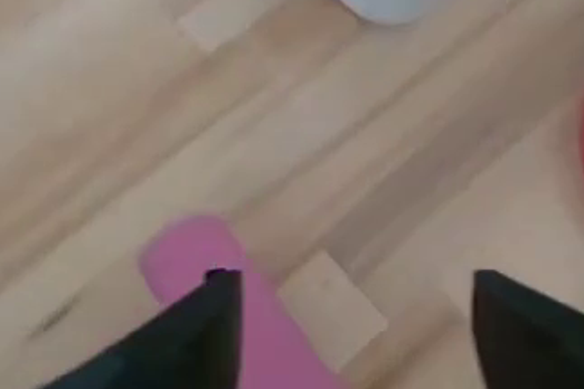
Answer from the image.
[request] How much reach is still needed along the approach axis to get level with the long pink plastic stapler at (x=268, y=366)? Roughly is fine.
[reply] It's 0.05 meters.
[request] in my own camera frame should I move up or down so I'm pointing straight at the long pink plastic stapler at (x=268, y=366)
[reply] Nudge it down.
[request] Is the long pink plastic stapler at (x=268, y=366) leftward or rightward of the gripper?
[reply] Left, that's it.
